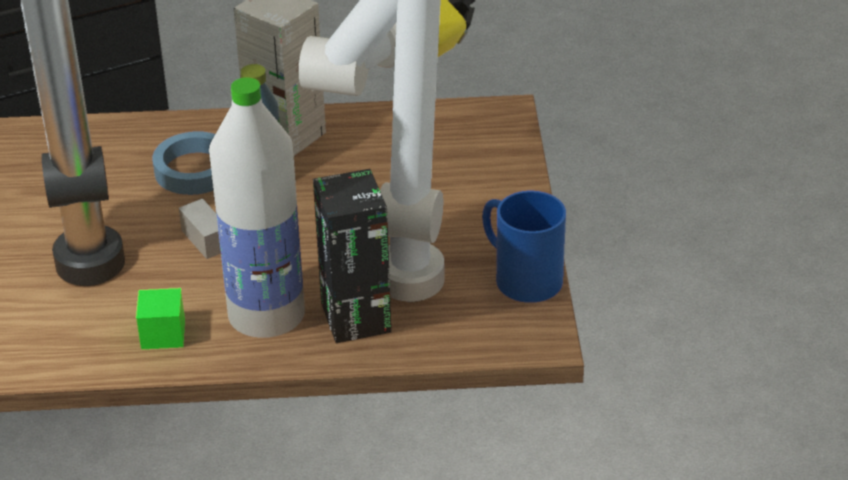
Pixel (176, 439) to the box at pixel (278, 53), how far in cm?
111 centimetres
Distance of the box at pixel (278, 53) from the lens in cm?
216 centimetres
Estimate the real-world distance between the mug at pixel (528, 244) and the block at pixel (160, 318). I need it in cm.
42 centimetres
